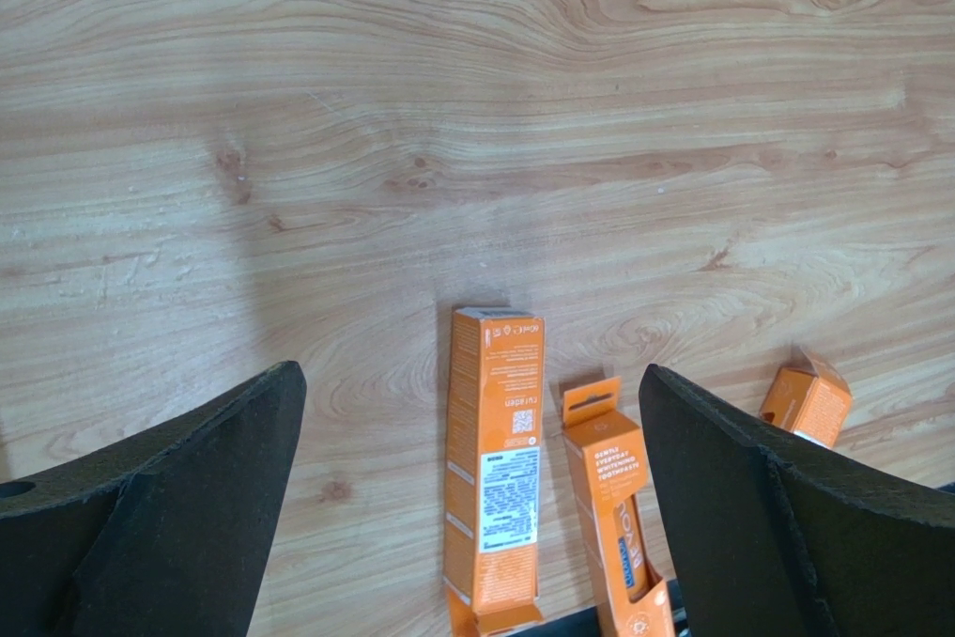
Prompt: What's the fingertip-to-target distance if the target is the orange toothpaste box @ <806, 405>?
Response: Estimated at 0.305 m.

